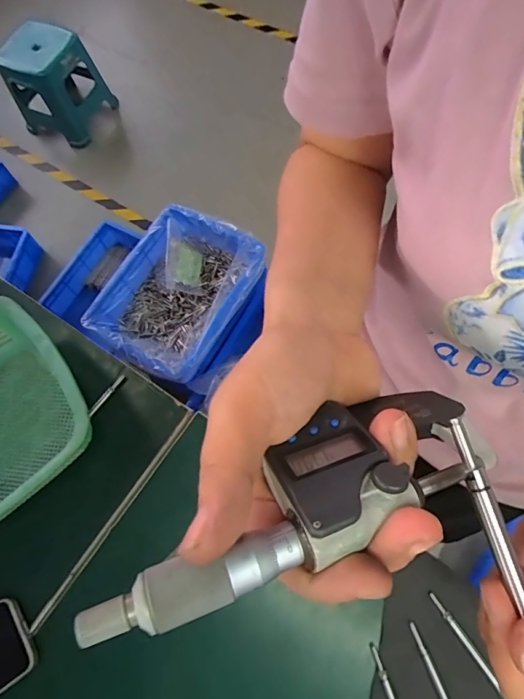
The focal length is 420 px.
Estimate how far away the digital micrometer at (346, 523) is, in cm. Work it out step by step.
Opposite edges: (75, 621), (521, 581)
Real size ≈ 15.8 cm
Apparent size = √((521 - 75)² + (621 - 581)²) = 448 px
Depth = focal length × real size / apparent size = 420 × 15.8 / 448 = 14.8 cm
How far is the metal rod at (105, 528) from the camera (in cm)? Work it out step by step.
Opposite edges: (192, 413), (30, 634)
Real size ≈ 29.8 cm
Apparent size = √((192 - 30)² + (634 - 413)²) = 274 px
Depth = focal length × real size / apparent size = 420 × 29.8 / 274 = 45.7 cm
